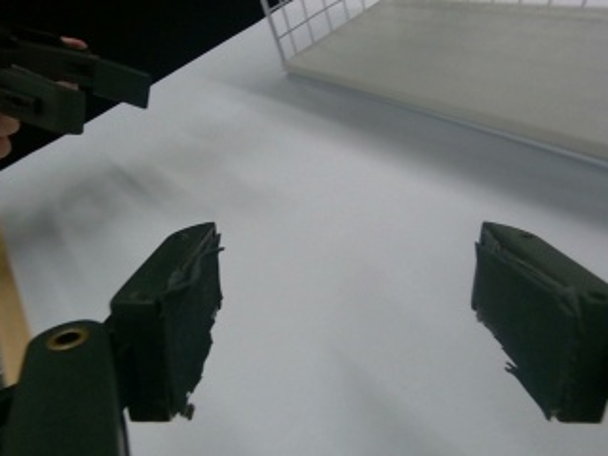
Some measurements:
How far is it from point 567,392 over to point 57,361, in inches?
3.2 in
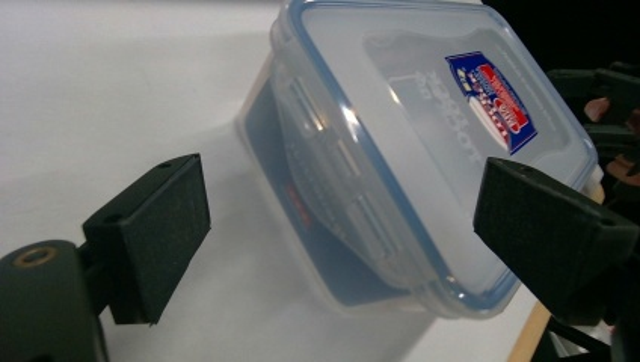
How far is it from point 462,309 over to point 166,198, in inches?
3.4 in
